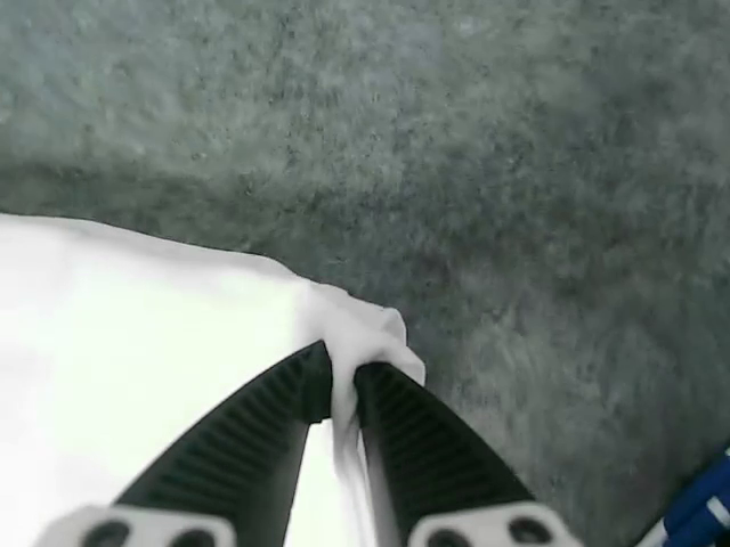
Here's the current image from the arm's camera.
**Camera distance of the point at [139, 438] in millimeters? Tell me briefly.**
Looks like 166 mm.

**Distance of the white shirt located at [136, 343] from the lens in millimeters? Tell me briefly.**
Close to 160 mm.

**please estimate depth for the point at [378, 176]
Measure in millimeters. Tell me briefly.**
171 mm from the camera.

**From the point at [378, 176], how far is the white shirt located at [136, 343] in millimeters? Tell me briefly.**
Estimated: 93 mm.

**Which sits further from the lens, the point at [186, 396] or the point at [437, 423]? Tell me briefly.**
The point at [186, 396] is the farther one.

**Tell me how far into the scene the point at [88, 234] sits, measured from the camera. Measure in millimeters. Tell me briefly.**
Looks like 159 mm.

